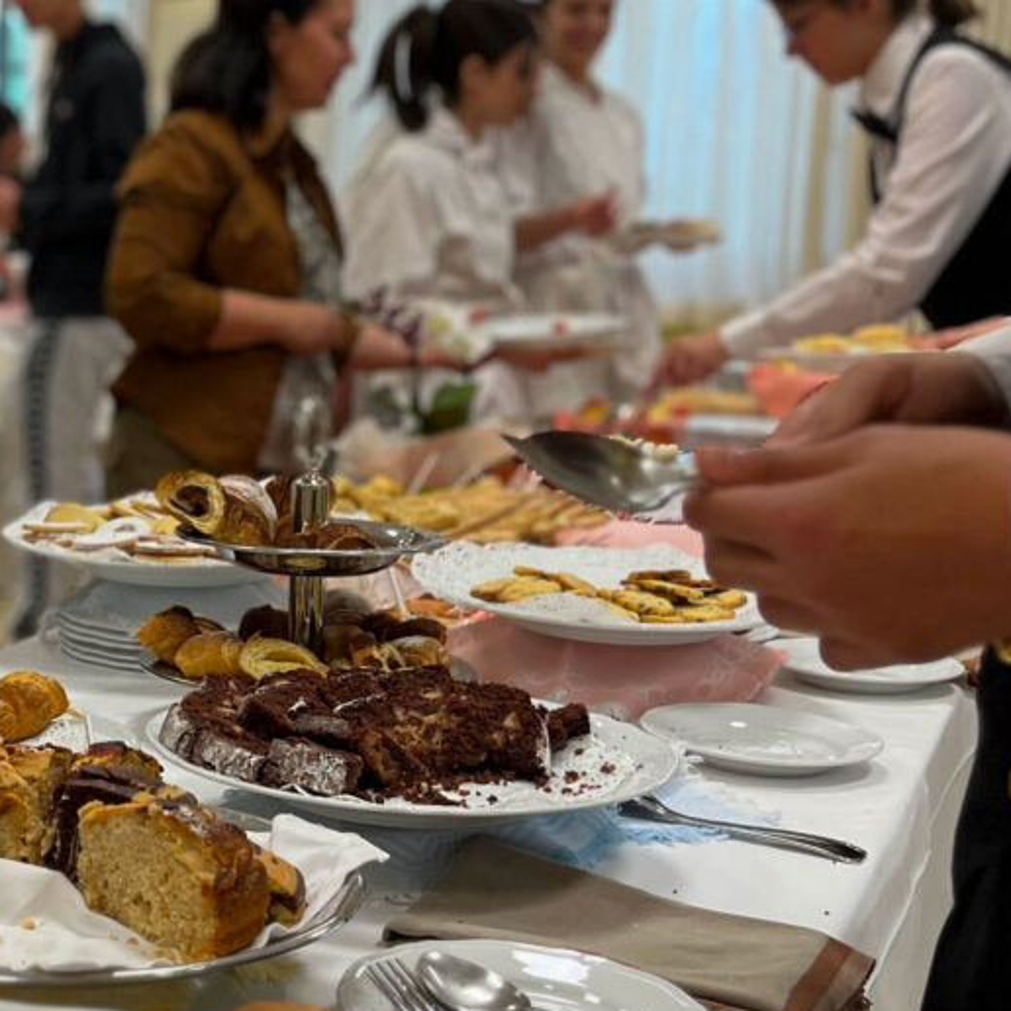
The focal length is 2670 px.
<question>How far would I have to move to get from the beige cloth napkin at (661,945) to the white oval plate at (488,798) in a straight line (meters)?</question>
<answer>Approximately 0.18 meters.</answer>
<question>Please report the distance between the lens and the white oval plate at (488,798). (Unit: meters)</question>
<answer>Approximately 1.61 meters.</answer>
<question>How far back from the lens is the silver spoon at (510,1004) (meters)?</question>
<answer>Approximately 1.34 meters.</answer>
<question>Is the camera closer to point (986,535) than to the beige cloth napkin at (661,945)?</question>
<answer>Yes.</answer>
